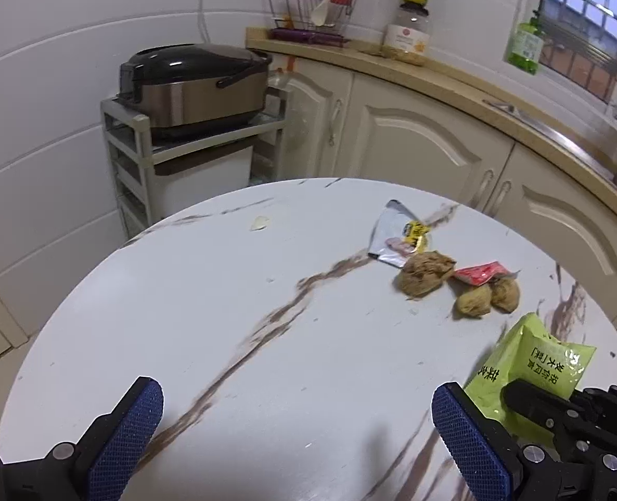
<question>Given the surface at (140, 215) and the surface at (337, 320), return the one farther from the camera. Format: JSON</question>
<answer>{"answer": "surface at (140, 215)"}</answer>
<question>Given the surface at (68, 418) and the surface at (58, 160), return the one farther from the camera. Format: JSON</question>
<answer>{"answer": "surface at (58, 160)"}</answer>
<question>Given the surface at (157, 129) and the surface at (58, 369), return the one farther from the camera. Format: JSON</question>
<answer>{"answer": "surface at (157, 129)"}</answer>
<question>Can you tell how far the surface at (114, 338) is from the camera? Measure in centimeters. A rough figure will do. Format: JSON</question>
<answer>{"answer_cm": 19}</answer>
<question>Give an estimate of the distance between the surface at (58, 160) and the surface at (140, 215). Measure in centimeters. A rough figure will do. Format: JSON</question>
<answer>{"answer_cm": 31}</answer>
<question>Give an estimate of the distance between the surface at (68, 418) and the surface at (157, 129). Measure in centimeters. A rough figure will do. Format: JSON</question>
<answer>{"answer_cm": 69}</answer>
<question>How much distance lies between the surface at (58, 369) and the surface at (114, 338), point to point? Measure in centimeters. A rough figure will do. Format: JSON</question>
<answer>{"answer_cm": 5}</answer>
